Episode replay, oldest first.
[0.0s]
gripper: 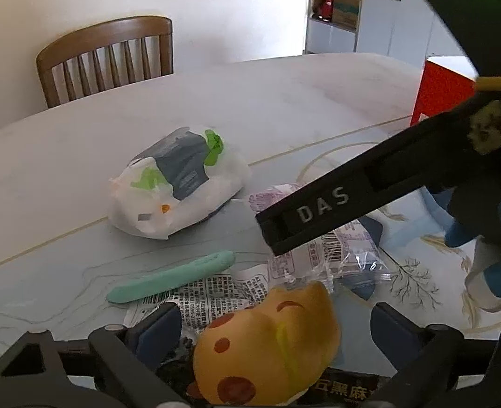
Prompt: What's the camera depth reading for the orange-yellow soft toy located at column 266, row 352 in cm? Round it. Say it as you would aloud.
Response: twelve centimetres

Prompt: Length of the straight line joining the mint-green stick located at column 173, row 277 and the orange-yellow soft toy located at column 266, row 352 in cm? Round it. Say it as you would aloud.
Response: ten centimetres

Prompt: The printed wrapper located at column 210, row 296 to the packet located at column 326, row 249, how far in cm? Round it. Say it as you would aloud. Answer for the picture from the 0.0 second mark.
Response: eight centimetres

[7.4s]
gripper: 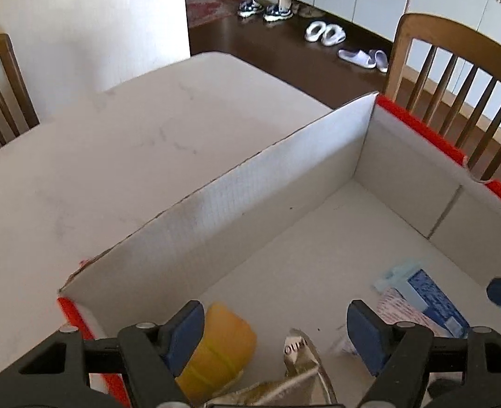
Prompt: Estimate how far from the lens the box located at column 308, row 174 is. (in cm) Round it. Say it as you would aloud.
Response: twenty-eight centimetres

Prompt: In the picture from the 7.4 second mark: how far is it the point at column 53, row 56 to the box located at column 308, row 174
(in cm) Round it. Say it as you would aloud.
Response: ninety-eight centimetres

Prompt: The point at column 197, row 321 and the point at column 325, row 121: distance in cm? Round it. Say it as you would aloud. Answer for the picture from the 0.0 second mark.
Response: thirty-one centimetres

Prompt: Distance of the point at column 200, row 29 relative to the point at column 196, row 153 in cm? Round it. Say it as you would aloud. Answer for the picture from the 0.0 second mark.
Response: one hundred three centimetres

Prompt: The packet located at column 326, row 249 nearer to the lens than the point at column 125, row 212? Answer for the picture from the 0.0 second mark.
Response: yes

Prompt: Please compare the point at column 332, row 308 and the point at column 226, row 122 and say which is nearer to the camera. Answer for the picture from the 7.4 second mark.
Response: the point at column 332, row 308

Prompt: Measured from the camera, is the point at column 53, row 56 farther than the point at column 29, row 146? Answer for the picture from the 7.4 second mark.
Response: yes

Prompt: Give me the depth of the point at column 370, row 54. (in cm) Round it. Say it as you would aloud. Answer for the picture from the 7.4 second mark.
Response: one hundred eighty-seven centimetres

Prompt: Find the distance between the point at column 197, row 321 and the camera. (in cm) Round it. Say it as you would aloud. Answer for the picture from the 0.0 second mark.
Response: nineteen centimetres

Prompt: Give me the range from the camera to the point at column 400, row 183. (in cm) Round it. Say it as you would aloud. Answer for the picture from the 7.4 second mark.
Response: thirty centimetres

